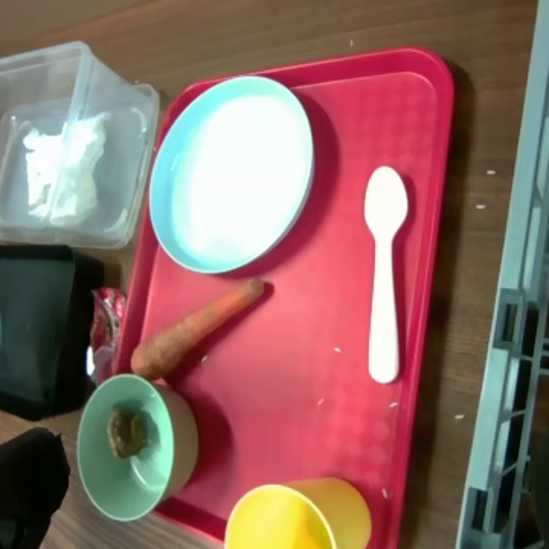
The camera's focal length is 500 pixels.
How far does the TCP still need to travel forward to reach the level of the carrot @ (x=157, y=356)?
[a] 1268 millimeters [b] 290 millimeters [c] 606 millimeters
b
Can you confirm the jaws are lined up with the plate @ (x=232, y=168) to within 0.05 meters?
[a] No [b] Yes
a
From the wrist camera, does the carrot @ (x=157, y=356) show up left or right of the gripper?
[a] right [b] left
b
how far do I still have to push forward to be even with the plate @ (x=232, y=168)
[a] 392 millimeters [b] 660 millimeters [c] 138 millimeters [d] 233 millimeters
a
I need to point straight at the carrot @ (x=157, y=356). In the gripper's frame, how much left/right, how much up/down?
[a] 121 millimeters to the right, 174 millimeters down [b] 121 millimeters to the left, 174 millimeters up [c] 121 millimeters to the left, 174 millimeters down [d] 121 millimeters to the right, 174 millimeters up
c
